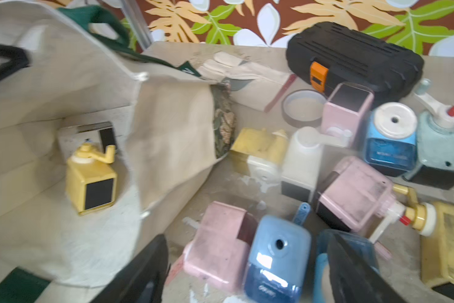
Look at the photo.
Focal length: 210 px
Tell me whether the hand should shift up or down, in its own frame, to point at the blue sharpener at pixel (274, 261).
down
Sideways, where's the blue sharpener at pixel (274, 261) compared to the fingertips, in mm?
26 mm right
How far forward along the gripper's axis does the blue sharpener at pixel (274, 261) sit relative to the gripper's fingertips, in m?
approx. 0.062 m
